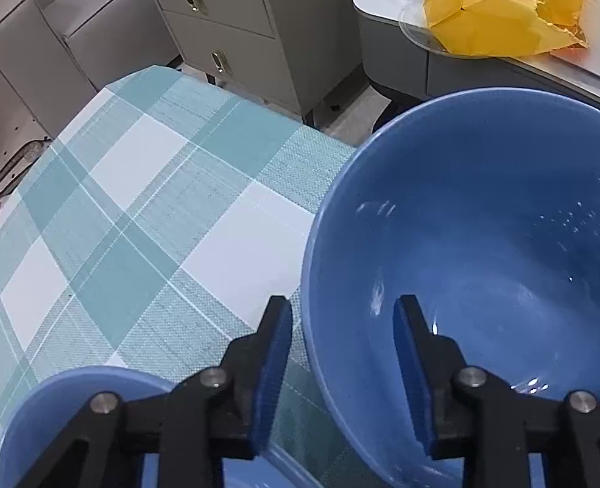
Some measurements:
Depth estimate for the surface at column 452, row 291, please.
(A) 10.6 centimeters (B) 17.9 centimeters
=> (B)
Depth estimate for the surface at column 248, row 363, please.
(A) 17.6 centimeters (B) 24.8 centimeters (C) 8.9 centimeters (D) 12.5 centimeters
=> (C)
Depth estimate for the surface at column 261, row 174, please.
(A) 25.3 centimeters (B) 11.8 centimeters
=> (A)
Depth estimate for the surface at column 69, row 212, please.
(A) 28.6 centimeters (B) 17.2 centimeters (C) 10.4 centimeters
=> (A)
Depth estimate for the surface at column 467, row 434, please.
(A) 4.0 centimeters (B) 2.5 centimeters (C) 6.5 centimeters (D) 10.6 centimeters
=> (C)
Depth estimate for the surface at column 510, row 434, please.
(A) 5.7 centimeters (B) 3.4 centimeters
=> (A)
